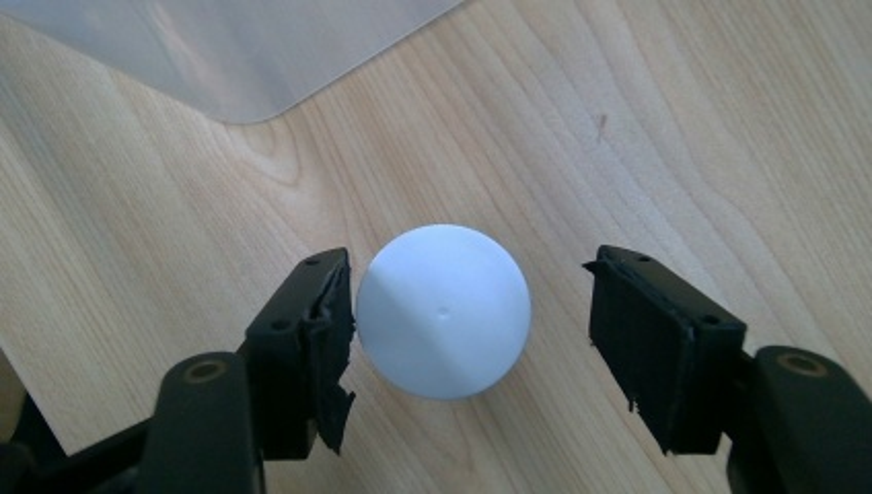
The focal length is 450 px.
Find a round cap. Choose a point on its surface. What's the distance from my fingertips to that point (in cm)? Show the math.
Where the fingertips would meet: pixel (470, 281), depth ≈ 11.2 cm
Round cap: pixel (443, 295), depth ≈ 10.0 cm
Forward = object depth - fingertip depth = 10.0 - 11.2 = -1.2 cm
Right of the fingertips ≈ -0.7 cm
Down from the fingertips ≈ 0.2 cm
Total distance = sqrt(forward^2 + right^2 + down^2) = sqrt((-1.2)^2 + (-0.7)^2 + 0.2^2) = 1.4 cm
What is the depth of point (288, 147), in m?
0.153
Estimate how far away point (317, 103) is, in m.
0.153
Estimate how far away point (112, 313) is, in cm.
15.4
